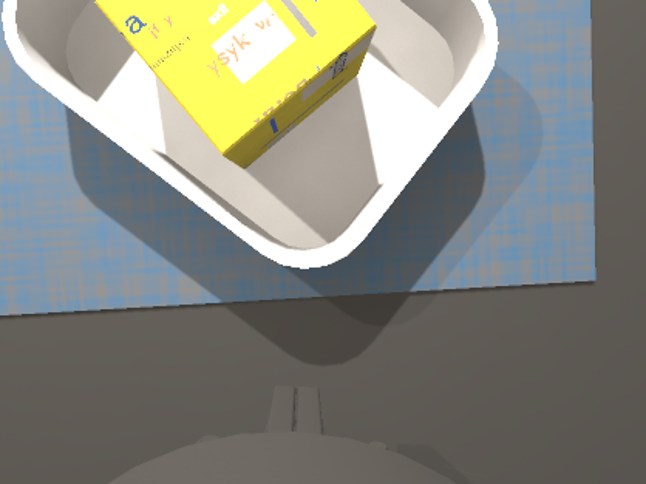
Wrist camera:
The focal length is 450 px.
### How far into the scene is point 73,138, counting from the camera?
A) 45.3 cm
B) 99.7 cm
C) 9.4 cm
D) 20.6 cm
D

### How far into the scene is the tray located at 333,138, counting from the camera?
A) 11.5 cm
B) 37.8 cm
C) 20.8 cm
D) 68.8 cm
C

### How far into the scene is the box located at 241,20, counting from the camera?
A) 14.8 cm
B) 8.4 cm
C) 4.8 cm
A

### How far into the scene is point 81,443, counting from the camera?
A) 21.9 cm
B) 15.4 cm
A

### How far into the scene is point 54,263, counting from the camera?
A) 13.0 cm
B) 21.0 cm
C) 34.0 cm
B

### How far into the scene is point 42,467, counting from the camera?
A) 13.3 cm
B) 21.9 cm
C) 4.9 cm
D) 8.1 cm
B

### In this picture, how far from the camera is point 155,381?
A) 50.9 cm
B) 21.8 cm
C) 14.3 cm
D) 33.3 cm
B

